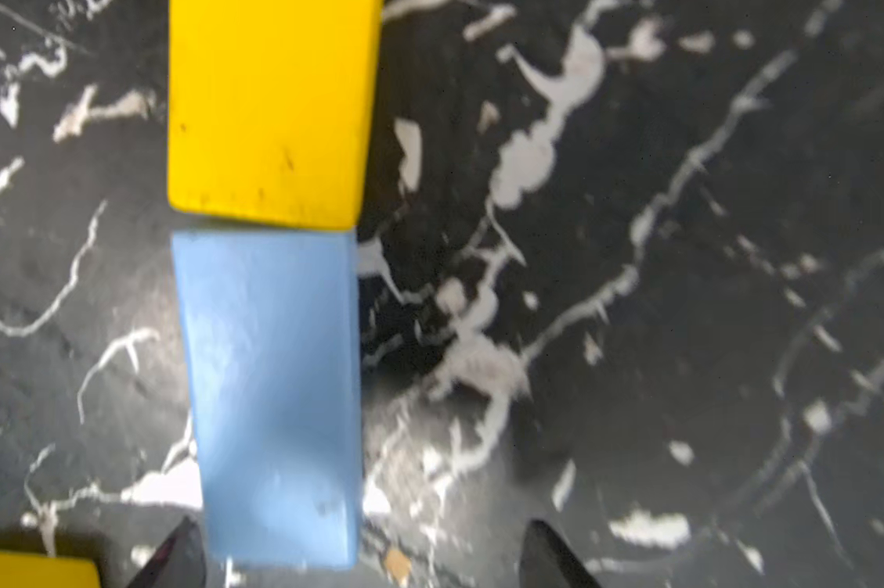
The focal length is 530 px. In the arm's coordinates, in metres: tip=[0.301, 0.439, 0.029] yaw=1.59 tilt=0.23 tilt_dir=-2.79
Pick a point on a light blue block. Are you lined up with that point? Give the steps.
Light blue block: pixel (264, 285)
Where the gripper would land: (368, 548)
Offset right in the picture ≈ -0.017 m
Offset up in the picture ≈ 0.046 m
Picture right, in the arm's axes = (cos(yaw), sin(yaw)) = (cos(1.59), sin(1.59)) = (-0.019, 1.000)
Picture up, in the arm's axes = (-sin(yaw), cos(yaw)) = (-1.000, -0.019)
Move = offset right × picture right + offset up × picture up = -0.017 × (-0.019, 1.000) + 0.046 × (-1.000, -0.019) = (-0.046, -0.018) m
New position = tip + move = (0.301, 0.439) + (-0.046, -0.018) = (0.255, 0.421) m
Distance to move = √((-0.046)² + (-0.018)²) = 0.049 m
Lined up (within 0.02 m)? 0.049 ≥ 0.02, so no
